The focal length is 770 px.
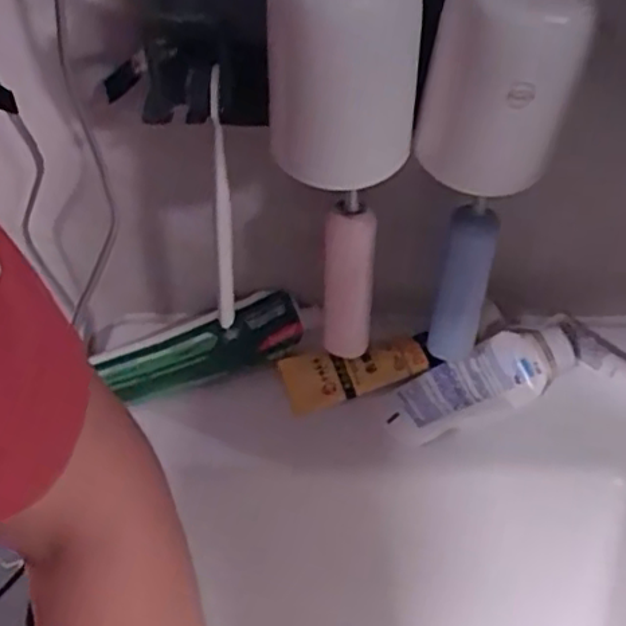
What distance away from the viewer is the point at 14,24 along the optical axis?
447 millimetres

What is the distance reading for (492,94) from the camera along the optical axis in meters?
0.38

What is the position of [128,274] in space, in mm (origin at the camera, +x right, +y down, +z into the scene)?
(-143, -30, 599)

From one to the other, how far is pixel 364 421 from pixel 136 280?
0.693ft

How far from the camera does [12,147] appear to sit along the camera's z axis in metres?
0.46

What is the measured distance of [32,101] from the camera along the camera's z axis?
48.5 centimetres

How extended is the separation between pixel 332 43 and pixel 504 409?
0.33 m

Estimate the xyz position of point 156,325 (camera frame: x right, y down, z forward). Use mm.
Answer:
(-127, 10, 628)

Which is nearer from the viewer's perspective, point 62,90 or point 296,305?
point 62,90

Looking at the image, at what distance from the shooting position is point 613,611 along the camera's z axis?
50.1cm

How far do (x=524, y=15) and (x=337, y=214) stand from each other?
0.603ft

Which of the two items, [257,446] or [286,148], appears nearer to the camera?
[286,148]

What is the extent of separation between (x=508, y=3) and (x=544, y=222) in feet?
0.89

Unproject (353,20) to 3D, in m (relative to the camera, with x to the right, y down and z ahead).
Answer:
(0.015, -0.104, 0.273)

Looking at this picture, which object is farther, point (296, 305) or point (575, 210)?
point (296, 305)

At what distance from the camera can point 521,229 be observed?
0.55m

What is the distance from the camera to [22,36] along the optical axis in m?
0.45

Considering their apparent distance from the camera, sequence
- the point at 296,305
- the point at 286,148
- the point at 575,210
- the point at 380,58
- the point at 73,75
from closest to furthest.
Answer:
the point at 380,58, the point at 286,148, the point at 73,75, the point at 575,210, the point at 296,305

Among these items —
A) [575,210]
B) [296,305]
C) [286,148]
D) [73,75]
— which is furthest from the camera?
[296,305]

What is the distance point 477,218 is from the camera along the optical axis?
443 millimetres

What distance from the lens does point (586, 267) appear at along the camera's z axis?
57.6 centimetres

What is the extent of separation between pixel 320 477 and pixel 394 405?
7.4 centimetres

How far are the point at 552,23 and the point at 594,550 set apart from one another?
0.36 meters
